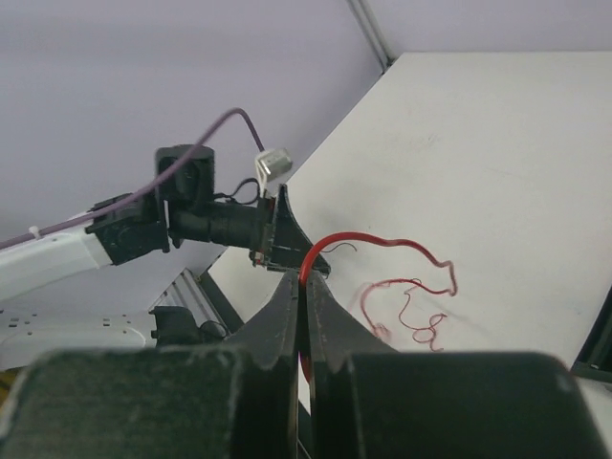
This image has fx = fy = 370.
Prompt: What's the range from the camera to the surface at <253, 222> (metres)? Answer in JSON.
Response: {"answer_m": 0.462}

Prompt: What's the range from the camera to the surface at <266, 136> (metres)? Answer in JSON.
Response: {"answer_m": 0.875}

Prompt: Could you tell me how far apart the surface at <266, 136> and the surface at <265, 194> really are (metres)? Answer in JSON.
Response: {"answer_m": 0.447}

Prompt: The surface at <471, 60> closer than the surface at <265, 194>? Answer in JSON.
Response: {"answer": false}

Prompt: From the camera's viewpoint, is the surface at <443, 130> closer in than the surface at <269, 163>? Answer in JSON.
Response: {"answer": false}

